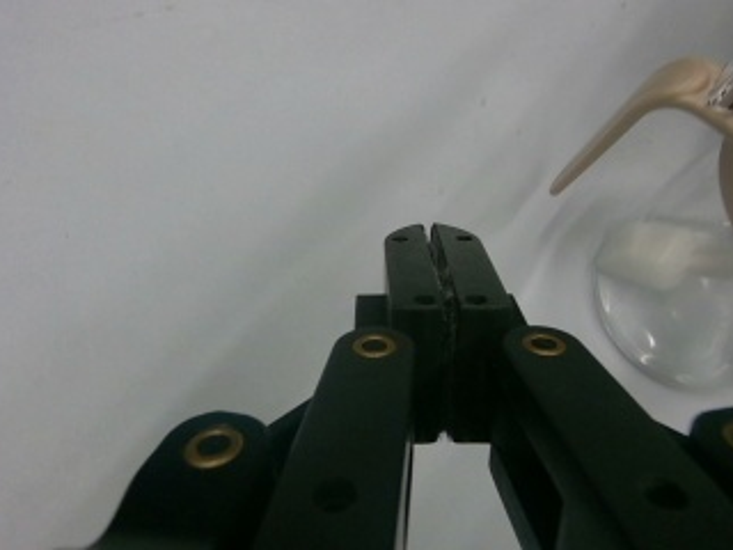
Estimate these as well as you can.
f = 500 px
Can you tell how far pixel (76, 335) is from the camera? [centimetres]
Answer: 17.8
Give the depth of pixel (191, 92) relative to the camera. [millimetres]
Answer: 218
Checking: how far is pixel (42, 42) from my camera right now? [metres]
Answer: 0.221
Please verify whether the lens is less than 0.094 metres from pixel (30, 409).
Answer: no
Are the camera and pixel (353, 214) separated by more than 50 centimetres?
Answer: no
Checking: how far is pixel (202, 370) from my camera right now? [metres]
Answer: 0.177
